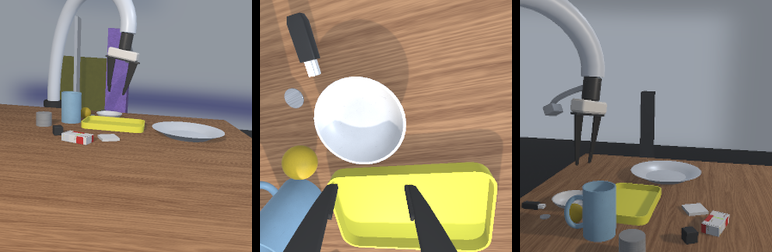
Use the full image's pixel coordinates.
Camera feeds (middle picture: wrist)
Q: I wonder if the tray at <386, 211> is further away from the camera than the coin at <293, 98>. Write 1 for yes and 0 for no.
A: 1
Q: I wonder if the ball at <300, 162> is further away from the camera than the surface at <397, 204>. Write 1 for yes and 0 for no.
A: 0
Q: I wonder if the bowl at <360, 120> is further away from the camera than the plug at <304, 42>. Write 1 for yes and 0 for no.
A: 1
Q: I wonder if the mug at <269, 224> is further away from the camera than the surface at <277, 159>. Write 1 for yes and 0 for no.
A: 0
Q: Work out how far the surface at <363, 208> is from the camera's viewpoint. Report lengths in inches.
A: 11.2 in
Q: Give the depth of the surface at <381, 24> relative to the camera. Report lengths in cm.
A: 19.6 cm
